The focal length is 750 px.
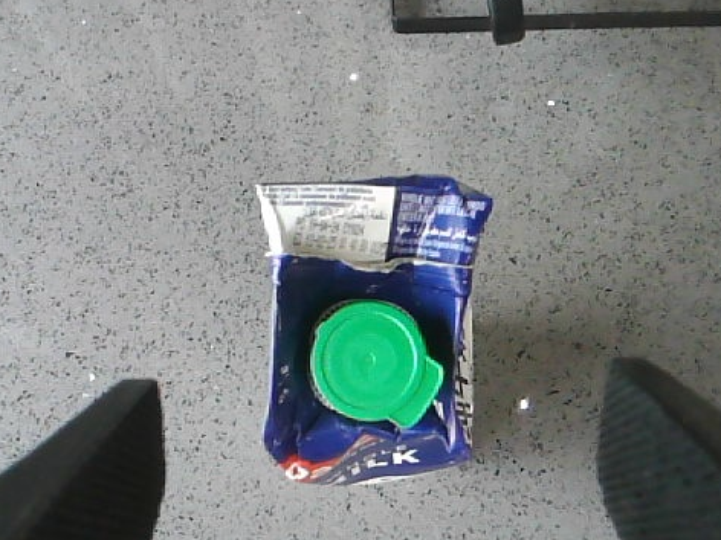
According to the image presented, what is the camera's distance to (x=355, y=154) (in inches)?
16.87

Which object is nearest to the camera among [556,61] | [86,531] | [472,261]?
[86,531]

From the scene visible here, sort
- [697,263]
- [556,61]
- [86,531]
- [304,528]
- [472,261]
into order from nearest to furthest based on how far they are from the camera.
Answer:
[86,531] < [472,261] < [304,528] < [697,263] < [556,61]

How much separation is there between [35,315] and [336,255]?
10.34 inches

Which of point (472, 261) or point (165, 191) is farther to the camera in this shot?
point (165, 191)

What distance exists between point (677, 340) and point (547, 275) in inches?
2.95

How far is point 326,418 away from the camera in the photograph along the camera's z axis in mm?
213

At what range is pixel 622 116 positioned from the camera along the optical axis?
427 mm

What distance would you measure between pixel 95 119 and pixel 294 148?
4.59 inches

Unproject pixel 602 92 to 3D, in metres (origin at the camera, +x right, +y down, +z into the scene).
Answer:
(0.143, -0.105, 0.432)

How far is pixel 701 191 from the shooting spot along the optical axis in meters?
0.413

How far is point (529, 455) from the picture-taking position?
0.379m

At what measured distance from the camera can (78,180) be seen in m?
0.432

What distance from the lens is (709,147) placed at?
42.0 cm

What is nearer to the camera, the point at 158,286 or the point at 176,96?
the point at 158,286

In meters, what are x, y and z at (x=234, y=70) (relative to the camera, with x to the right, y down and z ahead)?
(-0.075, -0.119, 0.446)

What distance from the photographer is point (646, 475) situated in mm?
96

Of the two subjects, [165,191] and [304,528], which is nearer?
[304,528]

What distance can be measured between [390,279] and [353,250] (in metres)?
0.013

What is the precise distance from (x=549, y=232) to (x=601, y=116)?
0.261ft

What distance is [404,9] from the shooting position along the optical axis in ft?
1.460

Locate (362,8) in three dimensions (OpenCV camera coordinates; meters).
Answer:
(0.001, -0.161, 0.454)

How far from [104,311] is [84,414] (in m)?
0.328
